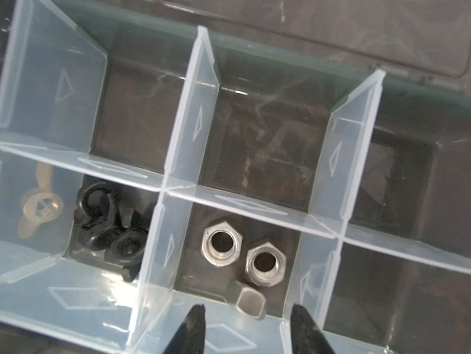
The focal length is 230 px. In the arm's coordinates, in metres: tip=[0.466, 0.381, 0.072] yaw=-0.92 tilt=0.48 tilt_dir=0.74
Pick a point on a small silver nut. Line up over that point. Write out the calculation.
Small silver nut: pixel (265, 271)
Spot straight below the gripper: (245, 277)
Error right in the picture ≈ 0.012 m
Error up in the picture ≈ 0.001 m
Picture right, in the arm's axes = (cos(yaw), sin(yaw)) = (cos(-0.92), sin(-0.92)) = (0.606, -0.796)
Picture up, in the arm's axes = (-sin(yaw), cos(yaw)) = (0.796, 0.606)
Move = error right × picture right + error up × picture up = 0.012 × (0.606, -0.796) + 0.001 × (0.796, 0.606) = (0.008, -0.009) m
Target = tip + move = (0.466, 0.381) + (0.008, -0.009) = (0.474, 0.372) m
Length of the move = √(0.008² + (-0.009)²) = 0.012 m
Lined up to begin with (within 0.02 m)? 0.012 < 0.02, so yes
